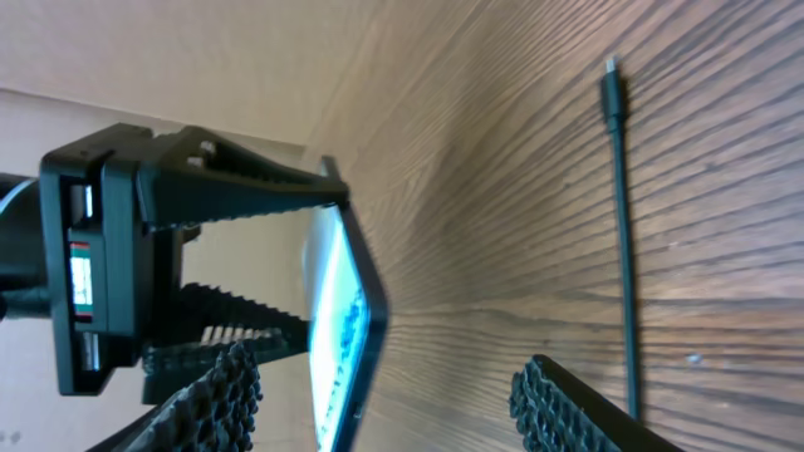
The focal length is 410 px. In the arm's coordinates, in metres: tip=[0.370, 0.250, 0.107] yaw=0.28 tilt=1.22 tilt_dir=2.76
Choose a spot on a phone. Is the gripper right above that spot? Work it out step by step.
Phone: at (347, 301)
Spot straight below the gripper: (701, 349)
Gap right in the picture ≈ -0.041 m
Gap up in the picture ≈ 0.017 m
Picture right, in the arm's axes = (cos(yaw), sin(yaw)) = (cos(0.28), sin(0.28)) = (0.961, 0.276)
Picture up, in the arm's axes = (-sin(yaw), cos(yaw)) = (-0.276, 0.961)
Move = gap right × picture right + gap up × picture up = -0.041 × (0.961, 0.276) + 0.017 × (-0.276, 0.961) = (-0.044, 0.005) m
Goal = tip + move = (0.370, 0.250) + (-0.044, 0.005) = (0.326, 0.255) m
Length of the move = √((-0.044)² + 0.005²) = 0.044 m
Lined up (within 0.02 m)? 0.044 ≥ 0.02, so no
